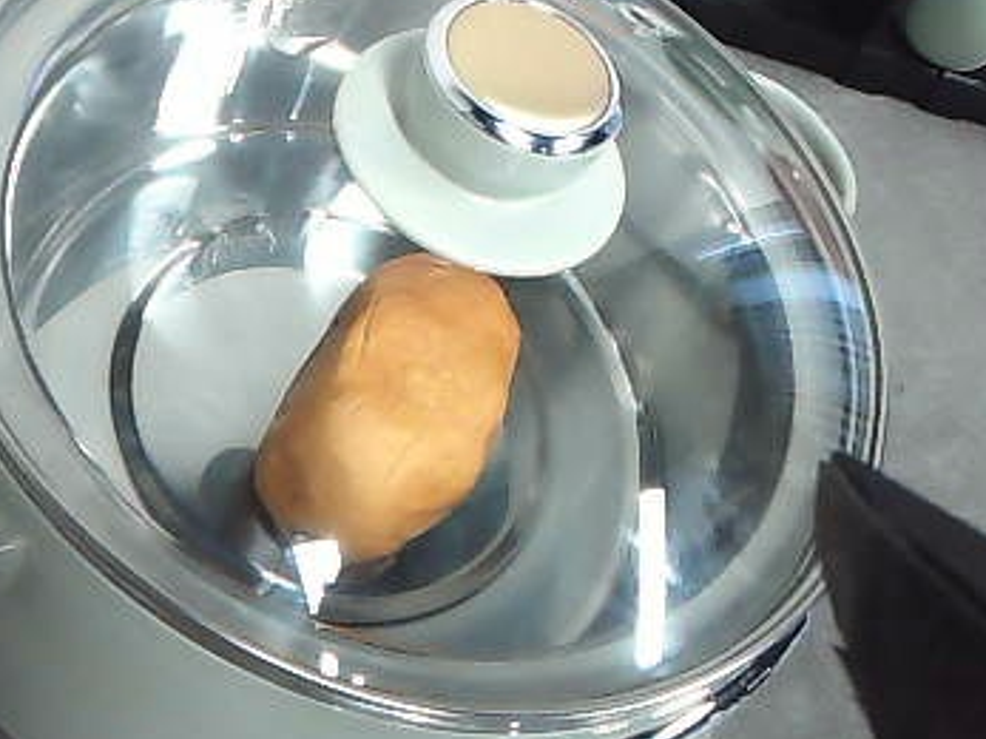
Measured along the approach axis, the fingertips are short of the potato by 174 mm.
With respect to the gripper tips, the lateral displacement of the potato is 8 mm to the left.
